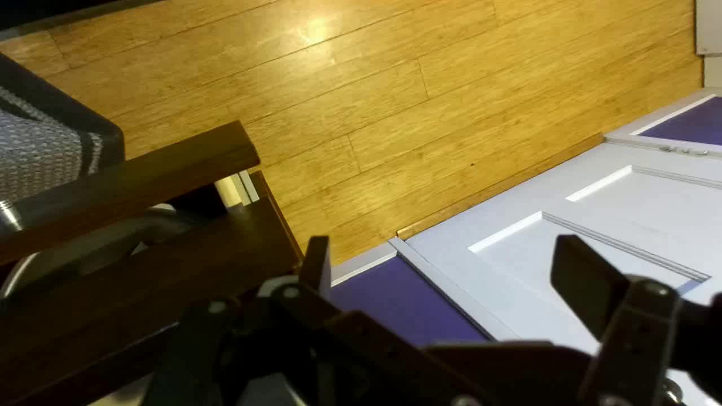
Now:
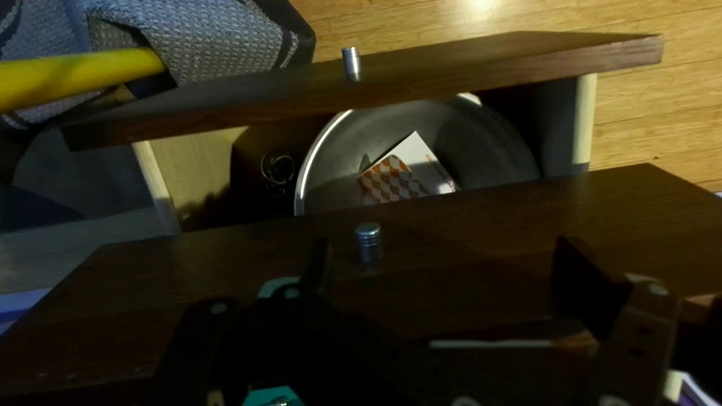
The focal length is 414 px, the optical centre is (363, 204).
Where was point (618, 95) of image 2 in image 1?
[423, 121]
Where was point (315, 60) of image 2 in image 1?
[128, 155]
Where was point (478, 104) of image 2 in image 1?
[172, 209]
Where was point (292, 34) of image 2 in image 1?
[92, 135]
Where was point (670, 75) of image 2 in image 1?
[458, 96]
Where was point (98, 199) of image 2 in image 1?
out of view
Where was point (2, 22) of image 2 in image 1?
out of view
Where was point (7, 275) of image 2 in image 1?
out of view
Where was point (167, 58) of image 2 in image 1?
out of view
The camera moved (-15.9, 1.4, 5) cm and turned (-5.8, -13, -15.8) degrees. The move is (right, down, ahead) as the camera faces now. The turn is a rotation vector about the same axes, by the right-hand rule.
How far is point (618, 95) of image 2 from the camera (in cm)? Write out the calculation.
In image 1: (423, 121)
Lens distortion: small
With the camera's turn undone = (423, 121) rotated by (5.8, 13, 15.8) degrees = (555, 105)
Parallax in x = 555 - 618 = -63 px
Pixels from centre = 555 - 363 = 192 px
Depth = (focal length * move right - pixels from centre * move ahead) / parallax = (414 * (-15.9) - 192 * 5) / (-63) = (-6582.6 - 960) / (-63) = -7542.6 / (-63) = 119.7 cm
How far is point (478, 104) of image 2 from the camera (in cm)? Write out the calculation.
In image 1: (172, 209)
Lens distortion: small
With the camera's turn undone = (172, 209) rotated by (5.8, 13, 15.8) degrees = (285, 132)
Parallax in x = 285 - 478 = -193 px
Pixels from centre = 285 - 363 = -78 px
Depth = (focal length * move right - pixels from centre * move ahead) / parallax = (414 * (-15.9) - (-78) * 5) / (-193) = (-6582.6 - (-390)) / (-193) = -6192.6 / (-193) = 32.1 cm
